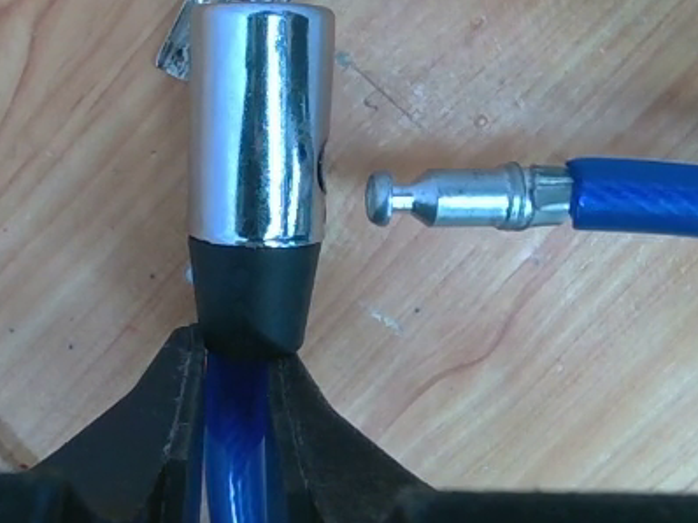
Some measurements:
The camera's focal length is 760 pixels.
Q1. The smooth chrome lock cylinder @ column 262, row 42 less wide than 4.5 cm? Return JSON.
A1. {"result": true}

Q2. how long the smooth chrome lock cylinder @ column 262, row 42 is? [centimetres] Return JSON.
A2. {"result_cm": 5.9}

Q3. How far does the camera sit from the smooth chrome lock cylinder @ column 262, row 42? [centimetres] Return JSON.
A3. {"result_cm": 12.0}

